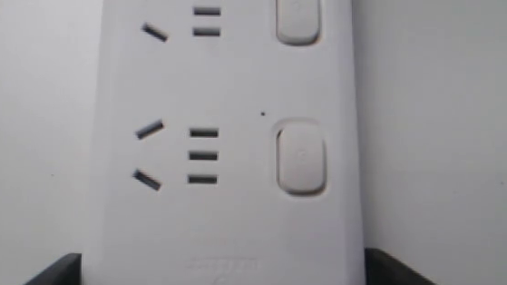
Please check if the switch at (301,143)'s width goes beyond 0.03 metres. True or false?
false
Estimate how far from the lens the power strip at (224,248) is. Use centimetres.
Approximately 11 centimetres.
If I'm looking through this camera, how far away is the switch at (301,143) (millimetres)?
The switch at (301,143) sits about 113 millimetres away.
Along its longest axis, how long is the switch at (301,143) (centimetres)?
Maybe 2 centimetres.
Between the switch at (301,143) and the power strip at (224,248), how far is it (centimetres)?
Just about 3 centimetres.
